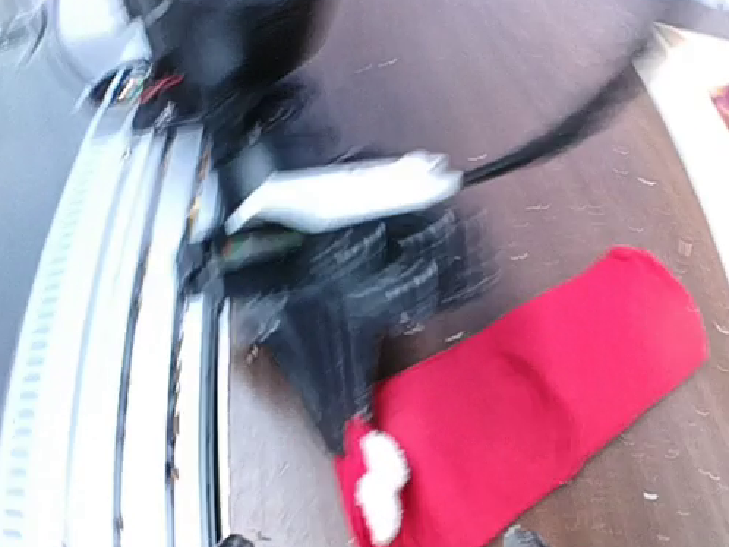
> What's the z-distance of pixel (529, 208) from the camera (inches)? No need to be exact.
It's roughly 12 inches from the lens.
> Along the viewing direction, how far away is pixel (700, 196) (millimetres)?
Maybe 304 millimetres.
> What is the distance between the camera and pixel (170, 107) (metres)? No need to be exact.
0.38 metres, roughly.
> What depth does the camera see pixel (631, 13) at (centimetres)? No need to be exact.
49 centimetres, roughly.
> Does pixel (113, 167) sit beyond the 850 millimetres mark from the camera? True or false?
False.
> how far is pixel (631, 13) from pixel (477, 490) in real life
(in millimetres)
About 572 millimetres.
